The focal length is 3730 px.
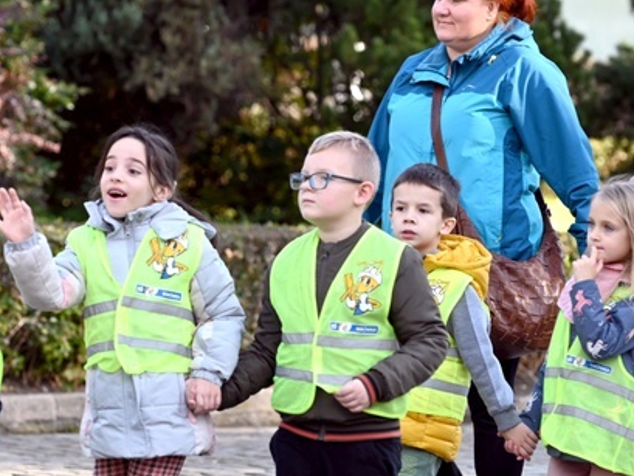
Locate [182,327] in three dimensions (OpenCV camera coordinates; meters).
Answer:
(-0.40, 0.27, 11.17)

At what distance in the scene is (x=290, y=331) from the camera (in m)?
10.7

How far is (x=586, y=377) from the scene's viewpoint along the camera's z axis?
11.7m

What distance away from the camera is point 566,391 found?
38.5ft

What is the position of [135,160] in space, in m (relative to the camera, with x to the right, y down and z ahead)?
(-0.55, -0.24, 11.38)

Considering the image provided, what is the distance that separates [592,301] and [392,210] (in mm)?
762

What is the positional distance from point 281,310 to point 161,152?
38.9 inches

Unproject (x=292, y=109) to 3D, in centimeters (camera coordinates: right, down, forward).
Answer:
(-21, -109, 3156)

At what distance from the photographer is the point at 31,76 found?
83.7 ft

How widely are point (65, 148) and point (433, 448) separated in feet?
59.8

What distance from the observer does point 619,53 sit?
3375 cm

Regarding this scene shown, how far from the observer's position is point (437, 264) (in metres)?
11.8

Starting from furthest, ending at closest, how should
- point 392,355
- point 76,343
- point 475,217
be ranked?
point 76,343 → point 475,217 → point 392,355

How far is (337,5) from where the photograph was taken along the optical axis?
3017cm

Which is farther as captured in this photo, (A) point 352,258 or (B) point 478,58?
(B) point 478,58

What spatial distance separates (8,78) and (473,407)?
12.5 meters

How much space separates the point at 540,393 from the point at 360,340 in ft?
5.53

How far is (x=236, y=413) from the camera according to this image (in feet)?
73.3

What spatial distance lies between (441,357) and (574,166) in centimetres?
237

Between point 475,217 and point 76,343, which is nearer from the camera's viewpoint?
point 475,217

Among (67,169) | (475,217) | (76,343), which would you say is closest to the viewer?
(475,217)

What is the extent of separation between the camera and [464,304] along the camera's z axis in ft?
38.5

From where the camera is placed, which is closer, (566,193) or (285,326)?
(285,326)
